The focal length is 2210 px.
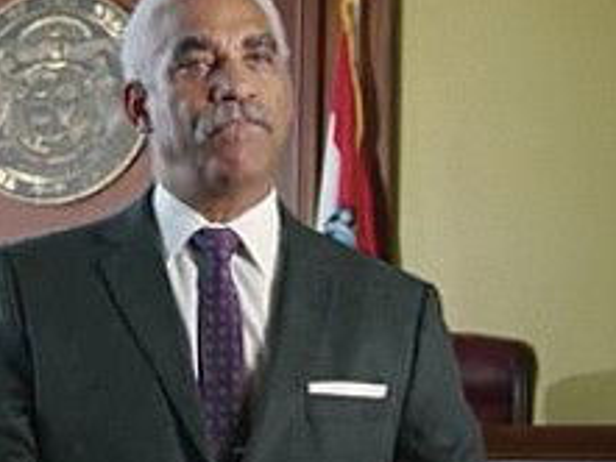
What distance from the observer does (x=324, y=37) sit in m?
6.53

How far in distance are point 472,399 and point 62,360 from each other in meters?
3.28

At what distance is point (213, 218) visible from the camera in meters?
2.24

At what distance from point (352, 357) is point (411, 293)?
0.14m

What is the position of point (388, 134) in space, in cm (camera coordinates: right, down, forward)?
(24, -28, 645)

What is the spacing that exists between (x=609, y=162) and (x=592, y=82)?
24 centimetres

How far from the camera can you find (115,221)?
2.28 metres

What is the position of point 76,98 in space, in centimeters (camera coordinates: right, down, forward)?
(-72, -41, 686)

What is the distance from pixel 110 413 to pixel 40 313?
0.13m

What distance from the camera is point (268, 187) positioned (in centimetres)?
224

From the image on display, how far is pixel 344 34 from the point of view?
6.45 metres

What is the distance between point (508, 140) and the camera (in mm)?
6390

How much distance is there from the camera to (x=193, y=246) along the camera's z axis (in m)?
2.23

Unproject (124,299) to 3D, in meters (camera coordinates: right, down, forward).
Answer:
(-0.18, 0.07, 2.17)

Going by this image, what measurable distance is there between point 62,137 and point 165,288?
4.73 m

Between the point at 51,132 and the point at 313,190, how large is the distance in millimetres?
917

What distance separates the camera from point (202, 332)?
220cm

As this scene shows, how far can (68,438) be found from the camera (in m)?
2.12
